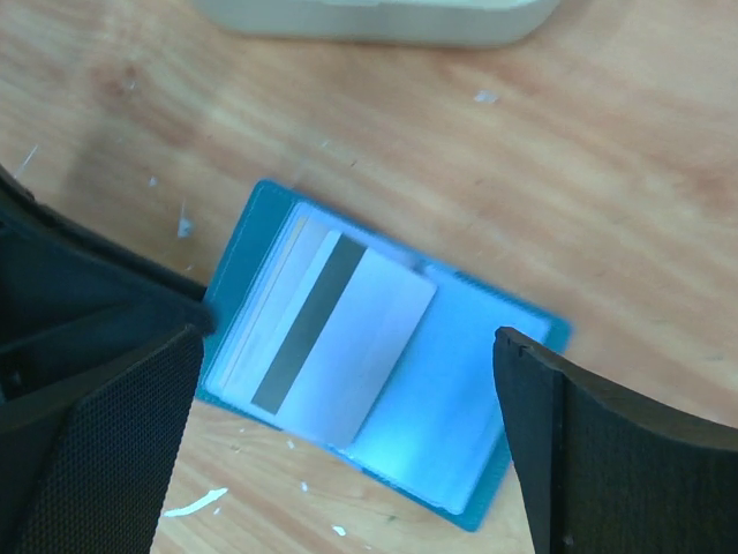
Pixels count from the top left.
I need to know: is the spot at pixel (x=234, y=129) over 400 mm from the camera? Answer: No
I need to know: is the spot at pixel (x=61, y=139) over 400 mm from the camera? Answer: No
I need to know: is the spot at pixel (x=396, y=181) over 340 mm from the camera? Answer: No
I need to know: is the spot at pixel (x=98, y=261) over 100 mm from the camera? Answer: Yes
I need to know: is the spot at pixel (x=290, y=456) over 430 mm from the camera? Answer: No
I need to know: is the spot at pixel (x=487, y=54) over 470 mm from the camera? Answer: No
